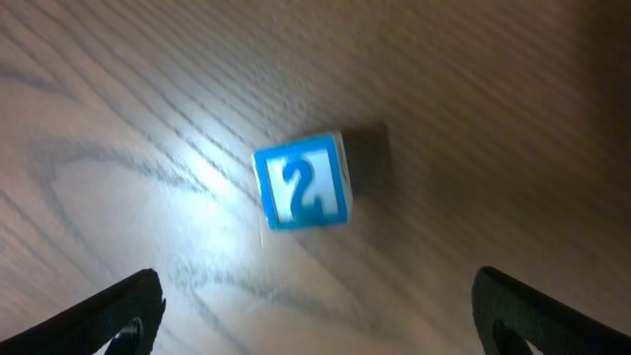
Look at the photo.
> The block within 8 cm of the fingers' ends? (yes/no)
Yes
